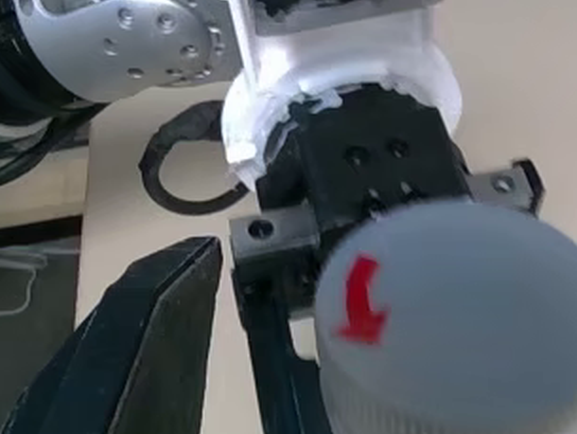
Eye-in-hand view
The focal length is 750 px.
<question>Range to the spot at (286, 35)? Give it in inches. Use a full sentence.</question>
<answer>Looking through the camera, the spot at (286, 35) is about 7.6 in away.</answer>
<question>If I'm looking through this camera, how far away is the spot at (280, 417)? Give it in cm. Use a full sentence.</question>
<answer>The camera sees the spot at (280, 417) at a depth of 16.1 cm.</answer>
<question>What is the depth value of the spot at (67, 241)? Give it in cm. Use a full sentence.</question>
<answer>The spot at (67, 241) has a depth from the camera of 139.3 cm.</answer>
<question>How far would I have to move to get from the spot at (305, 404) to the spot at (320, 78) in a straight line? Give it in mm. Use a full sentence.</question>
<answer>The real-world distance between the spot at (305, 404) and the spot at (320, 78) is approximately 89 mm.</answer>
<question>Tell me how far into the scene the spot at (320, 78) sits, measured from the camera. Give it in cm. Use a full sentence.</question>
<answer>From where the picture was taken, the spot at (320, 78) is about 20.3 cm away.</answer>
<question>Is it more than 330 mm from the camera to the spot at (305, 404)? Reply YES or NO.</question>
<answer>NO</answer>
